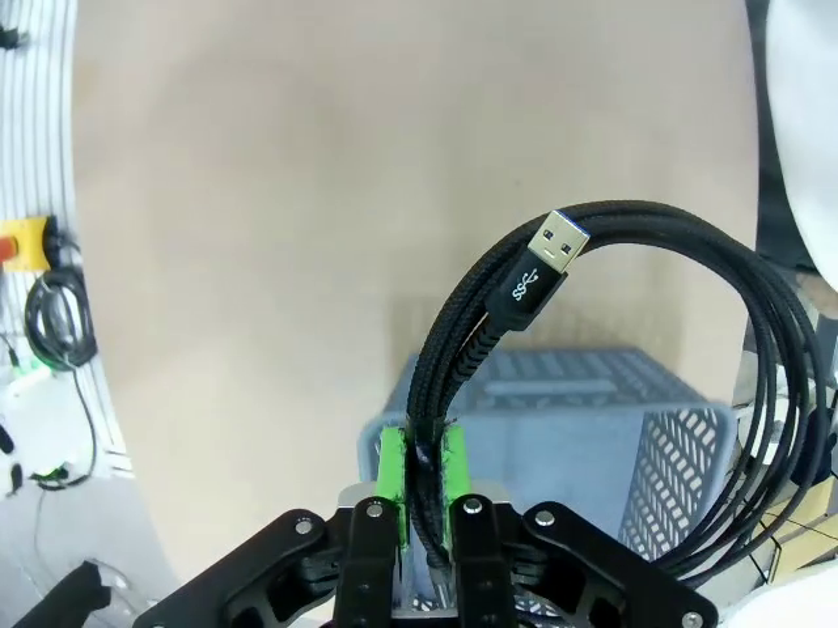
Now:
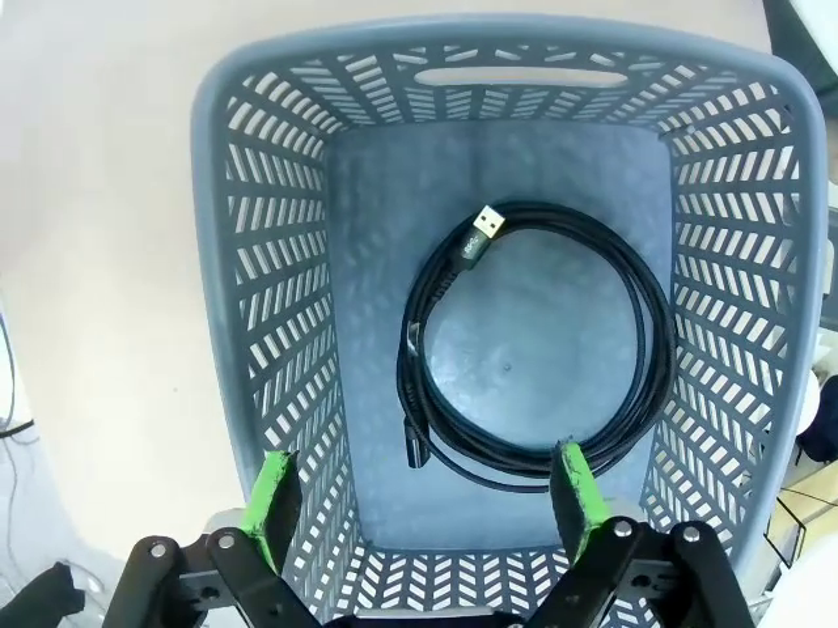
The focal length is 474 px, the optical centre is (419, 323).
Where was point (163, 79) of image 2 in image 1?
[264, 285]
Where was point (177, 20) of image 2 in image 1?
[270, 233]
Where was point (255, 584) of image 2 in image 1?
on the gripper
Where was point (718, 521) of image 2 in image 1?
hidden
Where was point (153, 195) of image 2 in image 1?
[265, 375]
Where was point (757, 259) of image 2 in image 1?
[685, 474]
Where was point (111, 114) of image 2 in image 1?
[218, 304]
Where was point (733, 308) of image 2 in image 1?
[669, 490]
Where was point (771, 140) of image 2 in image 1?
[707, 418]
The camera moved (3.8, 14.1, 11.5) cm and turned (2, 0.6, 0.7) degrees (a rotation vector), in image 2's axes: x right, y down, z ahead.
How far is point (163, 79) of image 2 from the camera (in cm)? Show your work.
In image 1: (264, 285)
Lens distortion: too large to triangulate
Depth by eye ≈ 24.4 cm
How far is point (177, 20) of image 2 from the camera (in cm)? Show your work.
In image 1: (270, 233)
Lens distortion: too large to triangulate
Depth by eye ≈ 23.3 cm
